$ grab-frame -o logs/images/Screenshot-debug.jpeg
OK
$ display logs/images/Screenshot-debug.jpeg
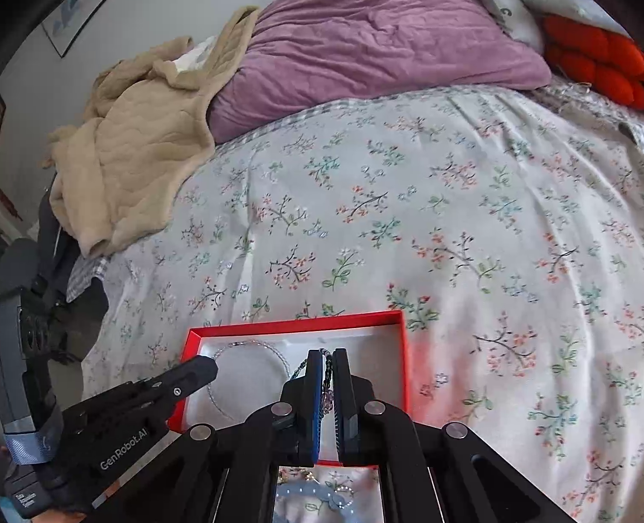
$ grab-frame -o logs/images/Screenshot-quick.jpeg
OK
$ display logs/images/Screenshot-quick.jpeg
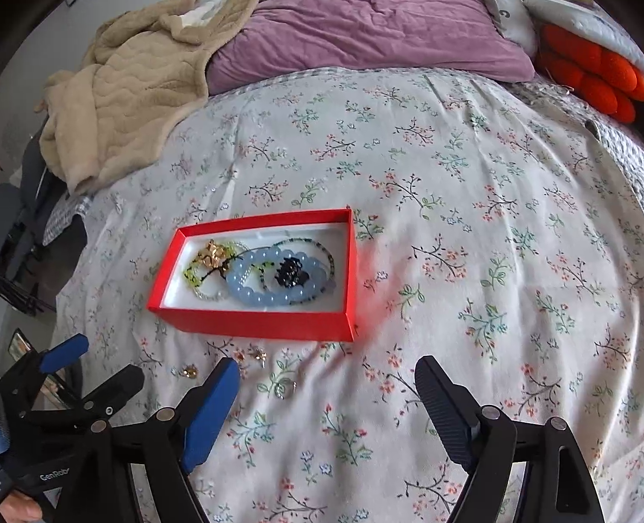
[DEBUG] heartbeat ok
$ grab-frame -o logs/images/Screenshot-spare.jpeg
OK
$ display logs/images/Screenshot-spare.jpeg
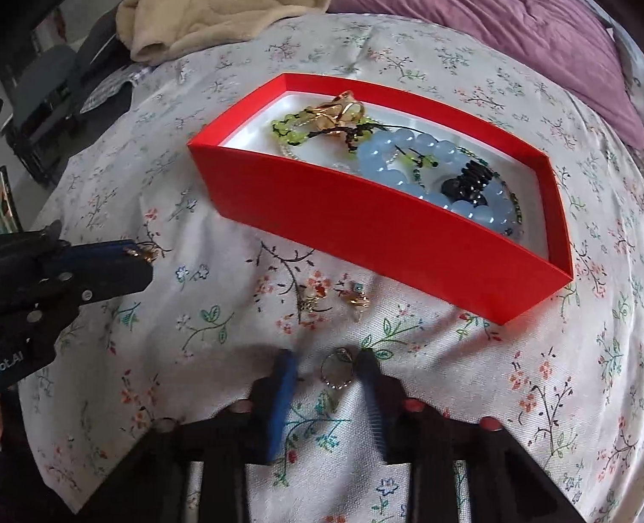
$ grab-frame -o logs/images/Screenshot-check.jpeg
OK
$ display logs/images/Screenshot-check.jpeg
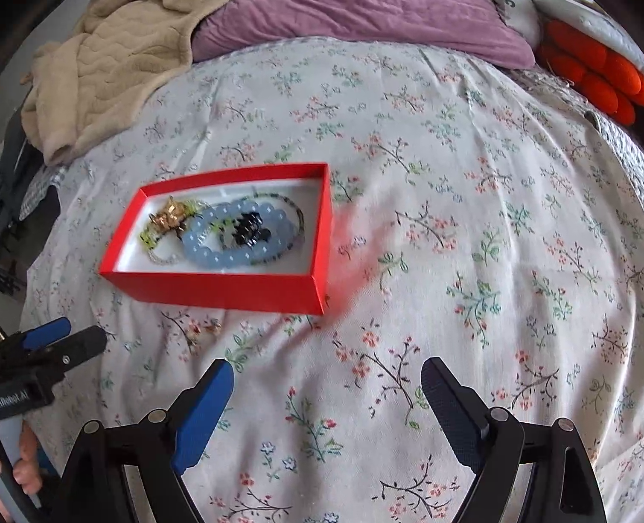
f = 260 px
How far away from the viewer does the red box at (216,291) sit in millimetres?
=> 159 mm
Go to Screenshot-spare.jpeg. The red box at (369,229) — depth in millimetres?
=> 107 mm
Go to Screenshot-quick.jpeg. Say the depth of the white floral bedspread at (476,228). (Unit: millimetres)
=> 235 mm
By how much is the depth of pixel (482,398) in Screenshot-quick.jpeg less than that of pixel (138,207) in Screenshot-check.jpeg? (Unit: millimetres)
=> 46 mm
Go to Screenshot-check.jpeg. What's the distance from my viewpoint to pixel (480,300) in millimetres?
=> 168 mm
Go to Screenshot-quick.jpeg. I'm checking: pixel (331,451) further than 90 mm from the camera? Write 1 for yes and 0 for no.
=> 1
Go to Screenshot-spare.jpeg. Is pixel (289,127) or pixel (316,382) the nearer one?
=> pixel (316,382)
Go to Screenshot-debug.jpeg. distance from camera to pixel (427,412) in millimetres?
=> 151 mm
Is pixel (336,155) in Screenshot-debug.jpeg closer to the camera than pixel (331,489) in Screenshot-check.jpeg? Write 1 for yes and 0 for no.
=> 0
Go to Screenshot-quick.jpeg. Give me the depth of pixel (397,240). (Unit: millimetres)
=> 245 mm
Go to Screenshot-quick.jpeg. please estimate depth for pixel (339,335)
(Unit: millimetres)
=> 194 mm
